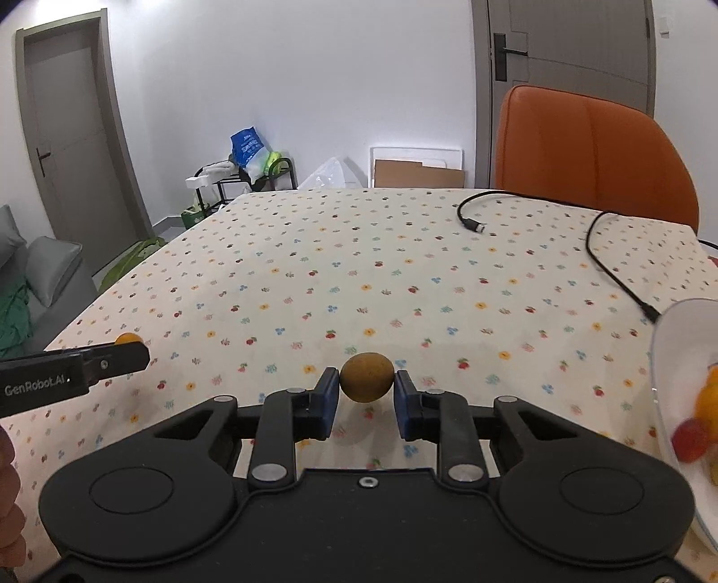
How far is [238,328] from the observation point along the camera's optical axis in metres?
0.236

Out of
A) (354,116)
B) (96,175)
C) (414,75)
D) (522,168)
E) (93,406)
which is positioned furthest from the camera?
(96,175)

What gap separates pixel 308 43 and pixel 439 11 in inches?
26.64

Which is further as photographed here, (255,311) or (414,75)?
(414,75)

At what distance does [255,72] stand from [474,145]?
1257 millimetres

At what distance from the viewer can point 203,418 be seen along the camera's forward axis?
79 mm

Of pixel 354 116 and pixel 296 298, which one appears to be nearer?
pixel 296 298

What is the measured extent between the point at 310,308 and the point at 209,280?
0.121m

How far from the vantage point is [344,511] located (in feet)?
0.156

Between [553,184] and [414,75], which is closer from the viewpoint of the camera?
[553,184]

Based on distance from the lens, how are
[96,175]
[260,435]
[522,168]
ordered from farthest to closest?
[96,175]
[522,168]
[260,435]

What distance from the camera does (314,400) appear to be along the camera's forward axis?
10.0 cm

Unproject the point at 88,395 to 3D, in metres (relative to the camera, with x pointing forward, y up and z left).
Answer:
(0.182, -0.077, 0.216)

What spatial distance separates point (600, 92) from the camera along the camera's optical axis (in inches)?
39.97

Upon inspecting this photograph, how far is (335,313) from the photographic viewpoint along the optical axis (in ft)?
0.795

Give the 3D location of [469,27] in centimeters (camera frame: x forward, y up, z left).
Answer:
(107.9, 119.4, -44.5)

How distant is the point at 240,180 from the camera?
1.795m

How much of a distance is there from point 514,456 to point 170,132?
8.562 ft

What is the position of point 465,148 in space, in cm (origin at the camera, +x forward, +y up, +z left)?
(143.8, 70.3, -45.9)

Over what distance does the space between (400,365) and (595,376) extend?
12.4 centimetres

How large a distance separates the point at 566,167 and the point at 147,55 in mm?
2658

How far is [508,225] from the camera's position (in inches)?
13.07

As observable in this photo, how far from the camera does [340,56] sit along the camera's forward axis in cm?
134.0
